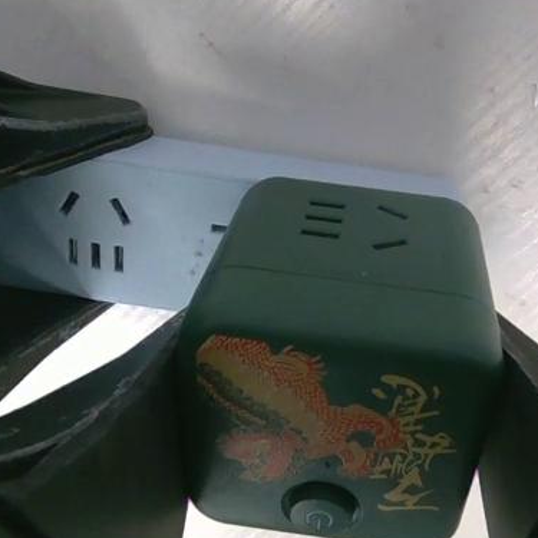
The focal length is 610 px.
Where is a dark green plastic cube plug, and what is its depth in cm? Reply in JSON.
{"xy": [339, 353], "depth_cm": 10.0}
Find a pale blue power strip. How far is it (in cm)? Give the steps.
Position in the image: (102, 231)
Edges: (134, 303), (155, 138)
Size in the image = √((155 − 134)² + (303 − 138)²) = 166 px
Physical size ≈ 4.6 cm
Distance = focal length × physical size / size in the image = 610 × 4.6 / 166 = 16.9 cm
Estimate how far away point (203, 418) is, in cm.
10.8
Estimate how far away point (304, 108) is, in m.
0.175
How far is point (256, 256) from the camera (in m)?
0.115
